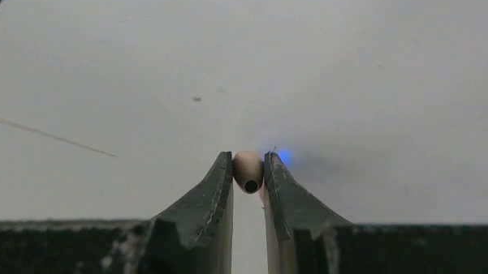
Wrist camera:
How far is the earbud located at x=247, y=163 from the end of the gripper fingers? Straight-line range from the fingertips to the earbud located at x=247, y=163: 0.2 inches.
